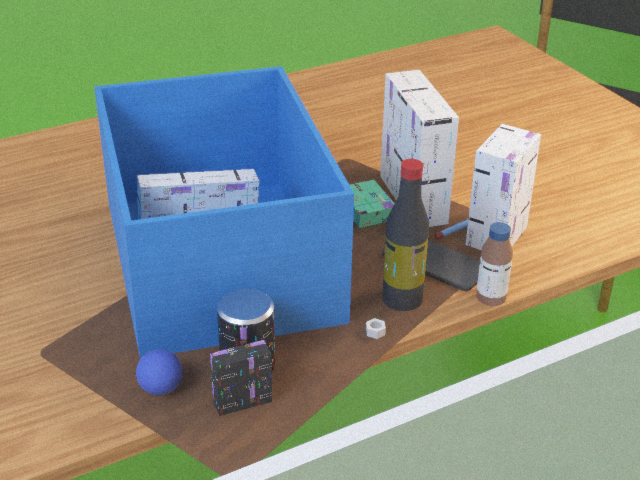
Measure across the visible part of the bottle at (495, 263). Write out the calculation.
Physical size ≈ 4.4 cm
Edge pixels: (480, 262), (510, 265)
Size in pixels = √((510 − 480)² + (265 − 262)²) = 30 px
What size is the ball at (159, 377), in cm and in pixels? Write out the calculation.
Physical size ≈ 5.9 cm
Edge pixels: (159, 349), (159, 395)
Size in pixels = 395 − 349 = 46 px
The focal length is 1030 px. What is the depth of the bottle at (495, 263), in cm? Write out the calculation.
Distance = focal length × physical size ÷ size in pixels = 1030 × 4.4 ÷ 30 = 151.1 cm
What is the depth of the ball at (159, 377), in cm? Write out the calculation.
Distance = focal length × physical size ÷ size in pixels = 1030 × 5.9 ÷ 46 = 132.1 cm
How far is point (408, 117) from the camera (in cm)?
162.9
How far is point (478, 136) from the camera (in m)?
1.94
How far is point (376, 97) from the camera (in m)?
2.07
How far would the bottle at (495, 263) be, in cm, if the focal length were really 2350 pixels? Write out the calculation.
Distance = focal length × physical size ÷ size in pixels = 2350 × 4.4 ÷ 30 = 344.7 cm
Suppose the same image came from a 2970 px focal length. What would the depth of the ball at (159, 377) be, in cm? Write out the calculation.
Distance = focal length × physical size ÷ size in pixels = 2970 × 5.9 ÷ 46 = 380.9 cm
